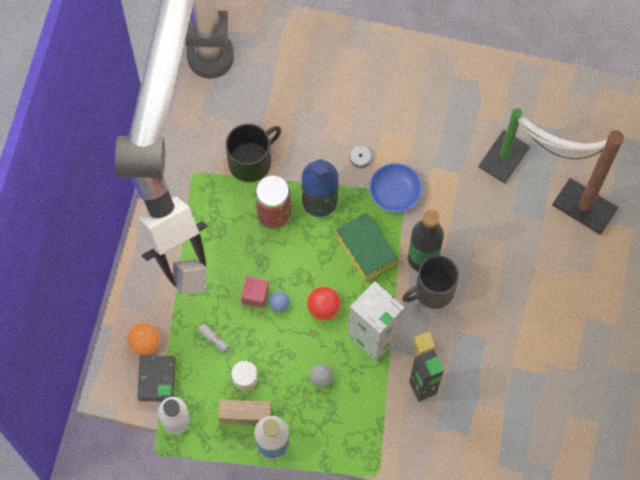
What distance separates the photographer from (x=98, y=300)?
4.014 metres

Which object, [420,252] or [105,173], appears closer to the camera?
[420,252]

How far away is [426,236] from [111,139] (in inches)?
40.76

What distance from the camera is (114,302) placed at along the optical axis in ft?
10.267

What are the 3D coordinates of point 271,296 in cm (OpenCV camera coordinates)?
(-9.2, 10.7, 310.2)

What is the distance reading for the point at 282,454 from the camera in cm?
301.6

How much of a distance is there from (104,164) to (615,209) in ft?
3.947

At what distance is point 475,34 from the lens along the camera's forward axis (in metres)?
4.306

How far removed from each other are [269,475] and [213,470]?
5.29 inches

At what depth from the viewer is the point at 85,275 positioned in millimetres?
3798

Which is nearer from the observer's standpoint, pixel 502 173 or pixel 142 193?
pixel 142 193

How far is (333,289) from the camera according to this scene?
10.159ft

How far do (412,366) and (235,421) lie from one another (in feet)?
1.129

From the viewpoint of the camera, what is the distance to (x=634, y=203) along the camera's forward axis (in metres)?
3.200

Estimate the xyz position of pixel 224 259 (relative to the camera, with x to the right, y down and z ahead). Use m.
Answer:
(-0.184, 0.037, 3.158)

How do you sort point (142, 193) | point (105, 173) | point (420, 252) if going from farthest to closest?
point (105, 173), point (420, 252), point (142, 193)

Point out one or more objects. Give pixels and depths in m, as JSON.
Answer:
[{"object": "bowl", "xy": [395, 187], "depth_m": 3.204}]

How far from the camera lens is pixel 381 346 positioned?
302.5 centimetres
